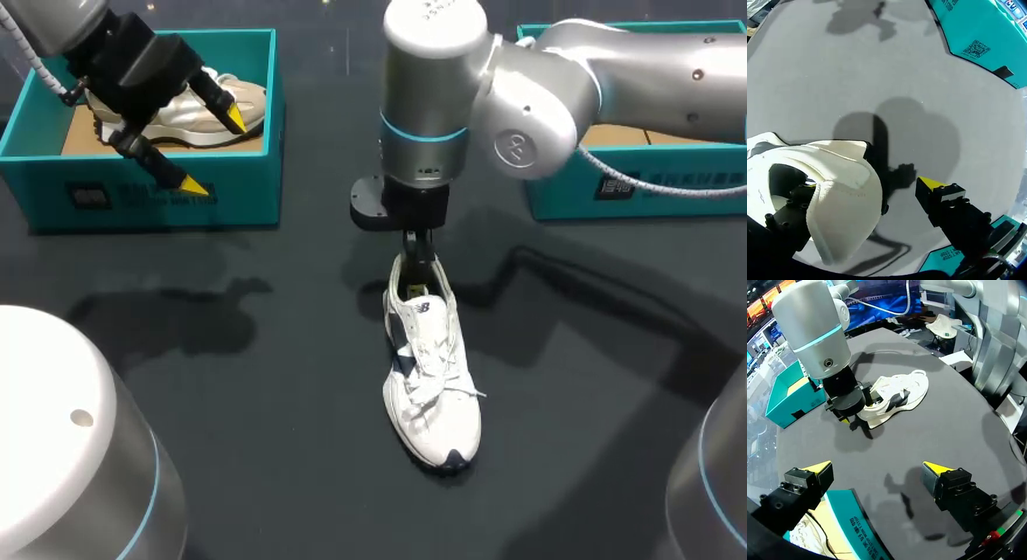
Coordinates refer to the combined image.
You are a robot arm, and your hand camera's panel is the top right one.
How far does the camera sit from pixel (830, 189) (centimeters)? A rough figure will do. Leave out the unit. 6
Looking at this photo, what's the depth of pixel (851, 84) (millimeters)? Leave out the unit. 148
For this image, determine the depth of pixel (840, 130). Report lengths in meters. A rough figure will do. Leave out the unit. 0.15
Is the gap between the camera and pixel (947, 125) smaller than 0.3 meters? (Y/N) Y
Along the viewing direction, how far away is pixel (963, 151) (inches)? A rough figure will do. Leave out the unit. 7
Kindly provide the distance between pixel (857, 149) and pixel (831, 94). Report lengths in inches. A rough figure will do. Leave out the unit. 3
